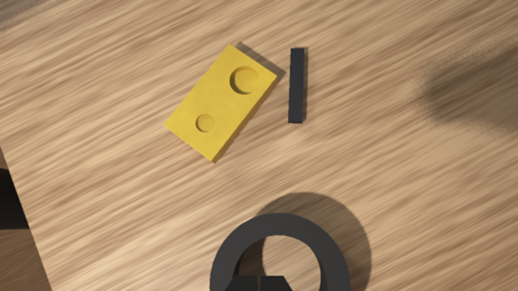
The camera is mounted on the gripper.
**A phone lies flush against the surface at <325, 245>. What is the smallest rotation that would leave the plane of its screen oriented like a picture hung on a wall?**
90 deg

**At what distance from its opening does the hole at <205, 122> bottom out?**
3 mm

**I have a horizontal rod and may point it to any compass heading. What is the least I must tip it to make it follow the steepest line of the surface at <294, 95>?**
0 deg

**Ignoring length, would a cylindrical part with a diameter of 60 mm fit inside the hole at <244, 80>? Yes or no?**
No

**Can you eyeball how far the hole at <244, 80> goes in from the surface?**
9 mm

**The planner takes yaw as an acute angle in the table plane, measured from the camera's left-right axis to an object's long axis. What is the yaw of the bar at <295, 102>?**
87 deg

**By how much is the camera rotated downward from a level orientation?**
77 deg

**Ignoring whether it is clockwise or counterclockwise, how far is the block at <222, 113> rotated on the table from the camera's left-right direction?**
53 deg

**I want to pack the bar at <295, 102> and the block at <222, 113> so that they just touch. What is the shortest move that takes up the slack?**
12 mm

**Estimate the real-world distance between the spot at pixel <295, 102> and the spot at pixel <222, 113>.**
72 mm

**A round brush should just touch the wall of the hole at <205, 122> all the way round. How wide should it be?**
19 mm

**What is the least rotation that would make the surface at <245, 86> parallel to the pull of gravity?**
90 deg

